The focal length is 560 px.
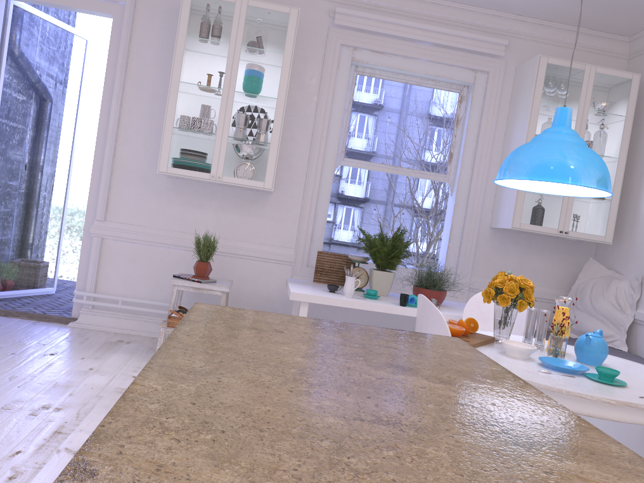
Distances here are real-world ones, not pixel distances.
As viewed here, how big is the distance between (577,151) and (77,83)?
4394 millimetres

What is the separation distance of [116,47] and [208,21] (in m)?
0.86

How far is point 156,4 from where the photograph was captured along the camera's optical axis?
4.26 metres

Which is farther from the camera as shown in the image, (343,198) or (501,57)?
(343,198)

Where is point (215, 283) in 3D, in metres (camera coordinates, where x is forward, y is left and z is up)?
(3.91, 0.74, -0.29)

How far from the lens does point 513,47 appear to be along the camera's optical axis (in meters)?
4.55

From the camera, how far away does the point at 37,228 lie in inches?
196

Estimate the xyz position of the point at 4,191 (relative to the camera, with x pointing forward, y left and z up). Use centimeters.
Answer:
(461, 260, 41)

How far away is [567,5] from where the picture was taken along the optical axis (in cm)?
416

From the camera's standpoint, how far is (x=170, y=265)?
4.37 m

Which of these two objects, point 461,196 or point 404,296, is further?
point 461,196

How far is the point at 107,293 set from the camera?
4.33 meters

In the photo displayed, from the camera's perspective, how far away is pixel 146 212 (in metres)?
4.33

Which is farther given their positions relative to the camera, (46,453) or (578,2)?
(578,2)

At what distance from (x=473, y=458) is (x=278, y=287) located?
152 inches

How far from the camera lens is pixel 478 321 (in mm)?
3380

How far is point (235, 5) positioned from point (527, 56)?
2362 mm

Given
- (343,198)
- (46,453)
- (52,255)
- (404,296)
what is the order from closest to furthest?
(46,453) → (404,296) → (52,255) → (343,198)

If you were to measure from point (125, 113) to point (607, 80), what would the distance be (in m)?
3.65

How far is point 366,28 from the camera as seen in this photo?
434 centimetres

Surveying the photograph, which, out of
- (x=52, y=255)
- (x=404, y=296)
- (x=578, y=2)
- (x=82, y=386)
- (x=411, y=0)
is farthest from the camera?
(x=52, y=255)

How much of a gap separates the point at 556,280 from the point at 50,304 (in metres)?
4.34

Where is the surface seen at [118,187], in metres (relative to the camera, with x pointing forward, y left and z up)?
(4.30, 1.56, 0.41)
